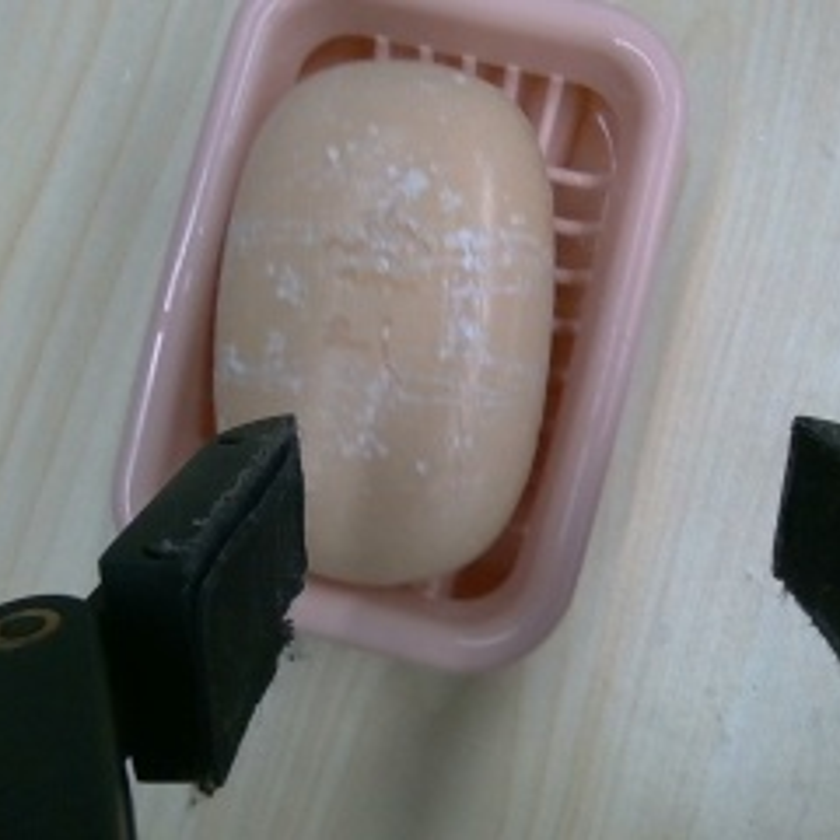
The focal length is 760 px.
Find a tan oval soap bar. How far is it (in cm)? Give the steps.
Pixel: (386, 285)
Edge pixels: (363, 583), (403, 63)
Apparent size = sqrt((403 - 363)**2 + (583 - 63)**2) = 522 px
True size ~ 8.9 cm
Depth = focal length * true size / apparent size = 760 * 8.9 / 522 = 13.0 cm
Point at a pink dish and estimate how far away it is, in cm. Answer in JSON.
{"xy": [582, 64], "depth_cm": 14.3}
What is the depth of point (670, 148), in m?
0.139
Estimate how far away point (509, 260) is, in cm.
12.5
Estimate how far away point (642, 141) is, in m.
0.140
